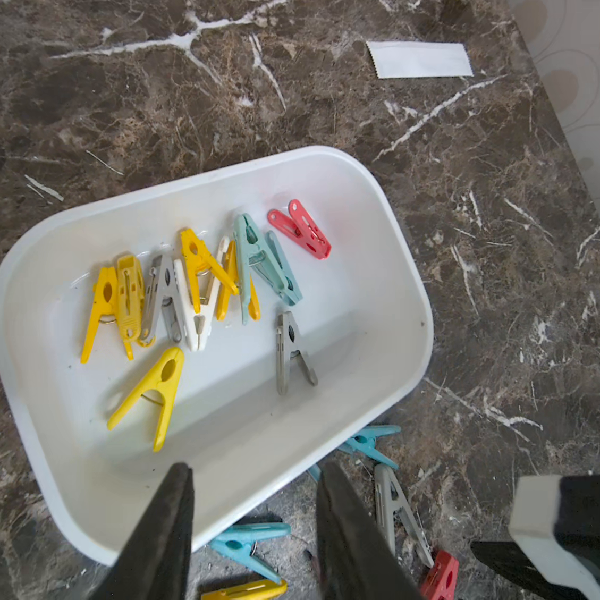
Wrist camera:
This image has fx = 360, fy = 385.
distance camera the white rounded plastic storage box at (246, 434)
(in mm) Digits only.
242
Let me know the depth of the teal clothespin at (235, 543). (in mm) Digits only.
228
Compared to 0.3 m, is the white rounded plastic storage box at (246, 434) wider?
no
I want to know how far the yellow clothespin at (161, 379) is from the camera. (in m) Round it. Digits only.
0.22
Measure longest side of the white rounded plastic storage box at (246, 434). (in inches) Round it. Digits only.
10
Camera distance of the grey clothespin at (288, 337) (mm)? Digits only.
260
